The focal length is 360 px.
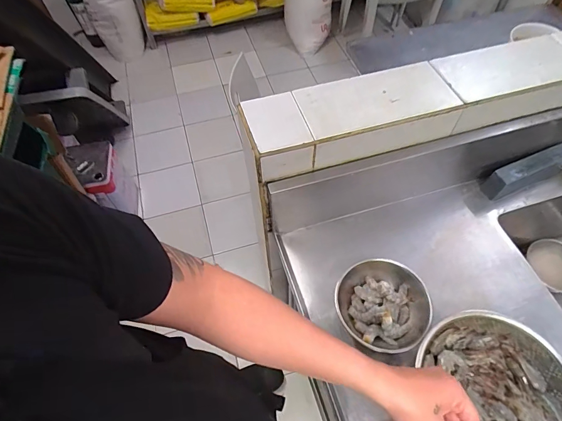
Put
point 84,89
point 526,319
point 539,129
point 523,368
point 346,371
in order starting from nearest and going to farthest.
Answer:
point 346,371, point 523,368, point 526,319, point 539,129, point 84,89

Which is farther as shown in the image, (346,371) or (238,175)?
(238,175)

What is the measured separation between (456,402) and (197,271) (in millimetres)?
346

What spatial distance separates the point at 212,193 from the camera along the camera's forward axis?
2.122 meters

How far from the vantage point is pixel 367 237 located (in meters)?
0.816

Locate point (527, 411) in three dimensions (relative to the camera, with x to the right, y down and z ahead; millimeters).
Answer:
(407, 332, 591)

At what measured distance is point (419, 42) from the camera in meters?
1.461

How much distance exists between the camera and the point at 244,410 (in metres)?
0.383

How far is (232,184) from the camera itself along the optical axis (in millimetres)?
2125

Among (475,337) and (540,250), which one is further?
(540,250)

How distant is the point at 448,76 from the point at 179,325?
0.679 m

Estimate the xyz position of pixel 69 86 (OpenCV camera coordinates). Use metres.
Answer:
(-1.065, -0.626, 1.798)

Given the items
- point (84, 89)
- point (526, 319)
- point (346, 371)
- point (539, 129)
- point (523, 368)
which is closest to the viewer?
point (346, 371)

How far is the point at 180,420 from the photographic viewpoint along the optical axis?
29.2cm

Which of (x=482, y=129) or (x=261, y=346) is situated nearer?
(x=261, y=346)

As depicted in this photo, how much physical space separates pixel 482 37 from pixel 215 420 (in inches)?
67.05

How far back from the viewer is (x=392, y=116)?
26.74 inches

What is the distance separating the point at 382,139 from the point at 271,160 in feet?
0.719

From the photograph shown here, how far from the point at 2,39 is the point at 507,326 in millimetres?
1851

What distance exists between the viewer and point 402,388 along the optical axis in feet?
1.411

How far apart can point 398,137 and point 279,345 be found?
460 mm

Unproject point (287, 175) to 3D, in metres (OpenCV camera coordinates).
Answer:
(0.013, -0.068, 0.689)

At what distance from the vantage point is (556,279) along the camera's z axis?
1.102 m
